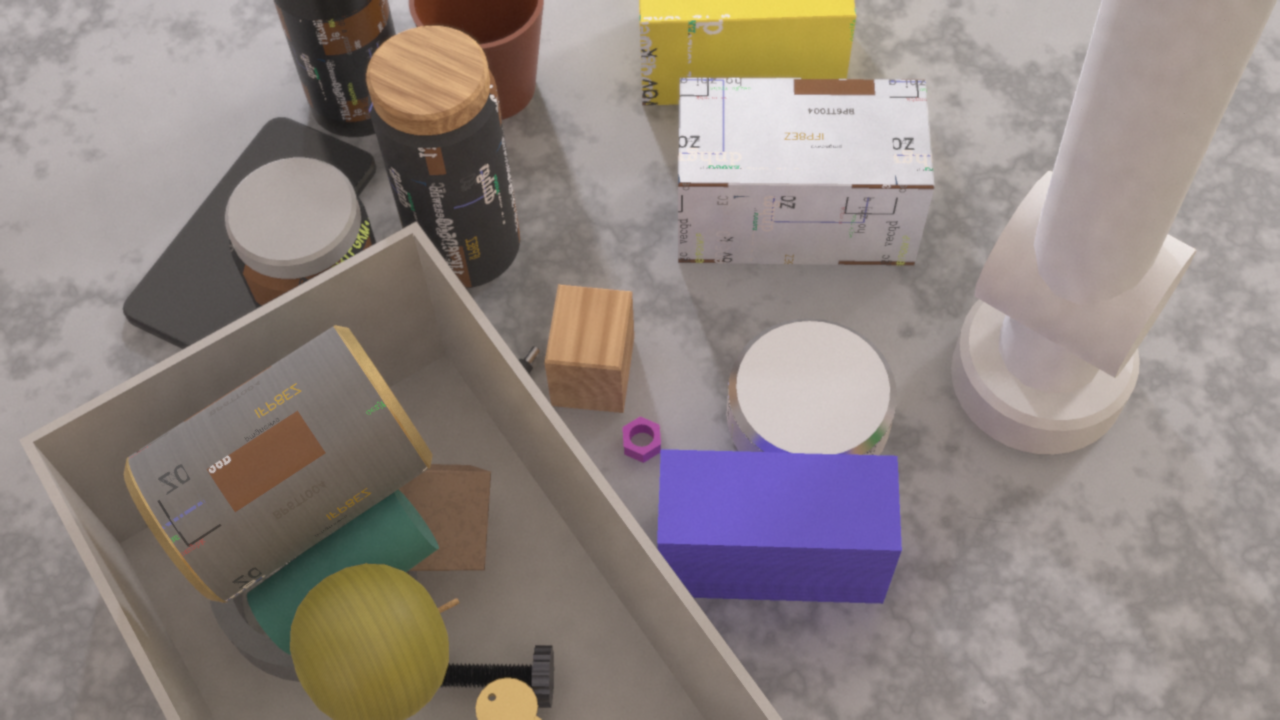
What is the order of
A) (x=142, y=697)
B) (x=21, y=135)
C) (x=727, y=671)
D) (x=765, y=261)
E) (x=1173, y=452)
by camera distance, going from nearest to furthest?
(x=727, y=671) → (x=142, y=697) → (x=1173, y=452) → (x=765, y=261) → (x=21, y=135)

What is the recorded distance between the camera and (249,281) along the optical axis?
71.9 cm

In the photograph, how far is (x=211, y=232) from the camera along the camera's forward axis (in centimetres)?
84.0

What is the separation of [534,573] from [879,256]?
0.257 meters

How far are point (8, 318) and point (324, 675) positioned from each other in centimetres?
35.5

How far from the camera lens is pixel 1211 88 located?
506 millimetres

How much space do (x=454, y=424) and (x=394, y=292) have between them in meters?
0.088

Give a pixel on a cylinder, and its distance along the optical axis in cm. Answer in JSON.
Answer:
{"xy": [345, 547], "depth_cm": 64.6}

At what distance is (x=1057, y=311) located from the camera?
2.230 feet

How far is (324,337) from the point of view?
24.93 inches

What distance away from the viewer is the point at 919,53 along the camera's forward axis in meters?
0.903

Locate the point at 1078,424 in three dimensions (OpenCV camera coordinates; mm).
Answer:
(218, 32, 744)

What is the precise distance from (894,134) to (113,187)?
446mm

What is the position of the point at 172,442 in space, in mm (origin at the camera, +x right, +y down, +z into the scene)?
(-192, 34, 616)

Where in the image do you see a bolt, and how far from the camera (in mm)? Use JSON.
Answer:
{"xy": [525, 674], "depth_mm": 699}

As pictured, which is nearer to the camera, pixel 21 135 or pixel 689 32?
pixel 689 32

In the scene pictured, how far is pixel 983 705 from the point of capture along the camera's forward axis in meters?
0.710

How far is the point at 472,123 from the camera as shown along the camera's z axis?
0.714m

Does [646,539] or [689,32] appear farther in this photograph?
[689,32]
